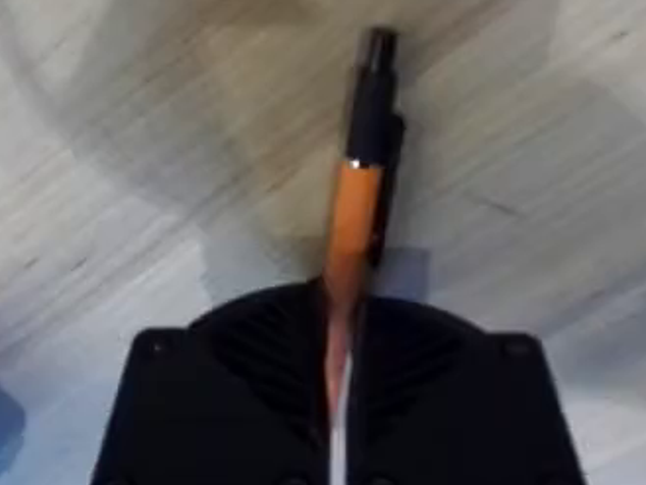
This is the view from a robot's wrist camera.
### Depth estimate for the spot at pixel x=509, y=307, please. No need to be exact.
21 cm

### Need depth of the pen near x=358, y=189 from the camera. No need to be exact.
19 cm

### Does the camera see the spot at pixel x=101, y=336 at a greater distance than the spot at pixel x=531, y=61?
yes

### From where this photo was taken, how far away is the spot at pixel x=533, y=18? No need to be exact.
17 cm

